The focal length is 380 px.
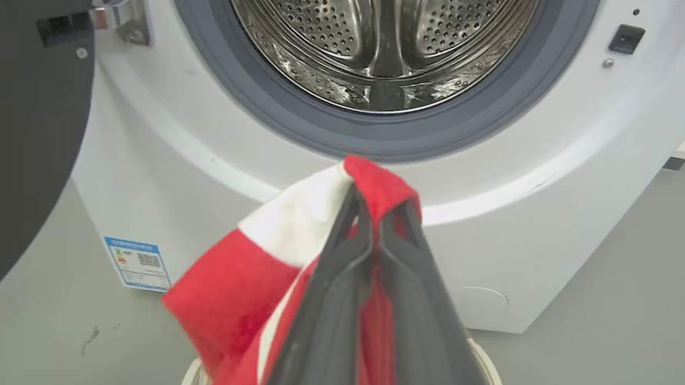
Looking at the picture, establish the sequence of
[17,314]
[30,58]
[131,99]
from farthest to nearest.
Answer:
[17,314], [131,99], [30,58]

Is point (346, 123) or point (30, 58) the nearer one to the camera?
point (30, 58)

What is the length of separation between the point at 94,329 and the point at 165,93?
391 millimetres

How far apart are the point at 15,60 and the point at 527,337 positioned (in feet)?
2.312

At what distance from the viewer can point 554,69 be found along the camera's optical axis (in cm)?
30.7

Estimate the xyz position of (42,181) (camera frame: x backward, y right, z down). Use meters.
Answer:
(-0.311, -0.230, -0.009)

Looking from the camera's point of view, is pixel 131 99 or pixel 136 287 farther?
pixel 136 287

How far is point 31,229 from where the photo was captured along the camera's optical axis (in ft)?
1.057

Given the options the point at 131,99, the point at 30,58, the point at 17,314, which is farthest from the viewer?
the point at 17,314

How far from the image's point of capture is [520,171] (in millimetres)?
383

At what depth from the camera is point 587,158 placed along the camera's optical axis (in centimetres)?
34.2

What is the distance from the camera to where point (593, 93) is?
1.041ft

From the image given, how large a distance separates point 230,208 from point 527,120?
333 millimetres

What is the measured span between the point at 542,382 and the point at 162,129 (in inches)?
24.23

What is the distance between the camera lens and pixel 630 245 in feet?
2.557

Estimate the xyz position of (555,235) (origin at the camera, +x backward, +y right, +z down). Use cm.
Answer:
(-41.9, 24.7, 5.1)

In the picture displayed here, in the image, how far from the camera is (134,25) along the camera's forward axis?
330 mm

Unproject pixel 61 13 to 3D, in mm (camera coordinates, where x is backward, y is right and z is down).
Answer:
(-266, -192, -123)

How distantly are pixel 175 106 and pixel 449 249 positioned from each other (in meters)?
0.338

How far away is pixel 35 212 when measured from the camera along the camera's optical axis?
319mm

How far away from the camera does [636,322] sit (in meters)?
0.637

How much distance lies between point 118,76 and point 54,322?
414 mm

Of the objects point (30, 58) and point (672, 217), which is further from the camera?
point (672, 217)
